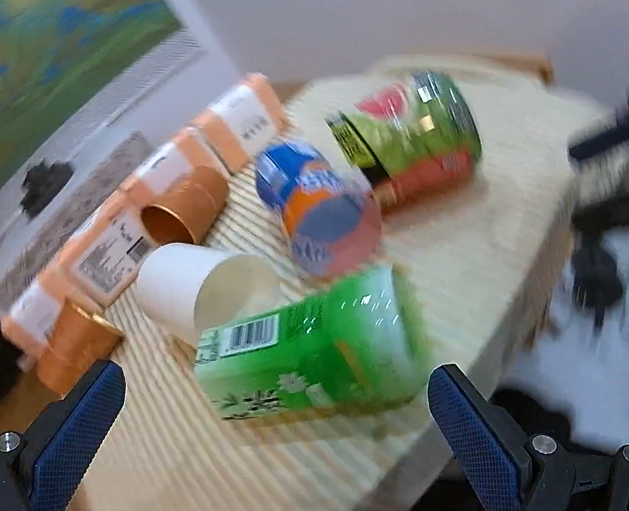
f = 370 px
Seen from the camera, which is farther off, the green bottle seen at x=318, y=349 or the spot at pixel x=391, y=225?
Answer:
the spot at pixel x=391, y=225
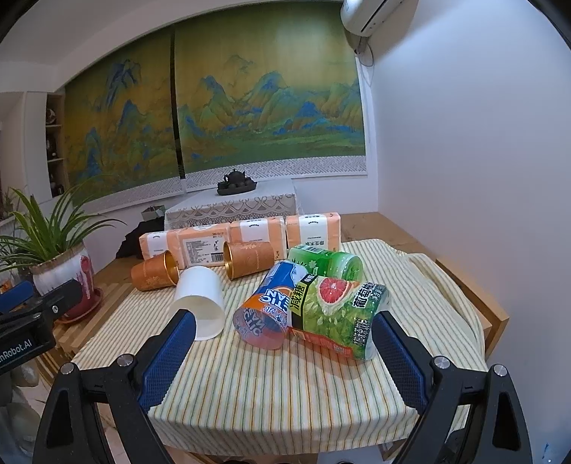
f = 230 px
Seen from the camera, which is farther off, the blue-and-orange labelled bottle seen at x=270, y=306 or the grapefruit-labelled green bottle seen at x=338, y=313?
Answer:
the blue-and-orange labelled bottle
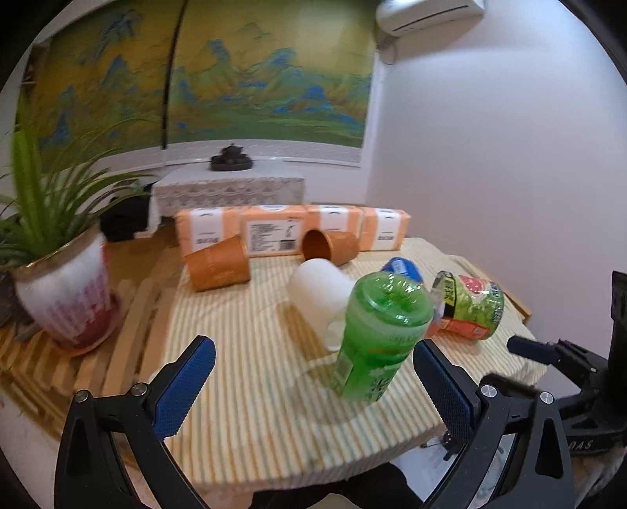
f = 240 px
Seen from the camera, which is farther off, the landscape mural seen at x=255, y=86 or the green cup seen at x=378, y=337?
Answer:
the landscape mural
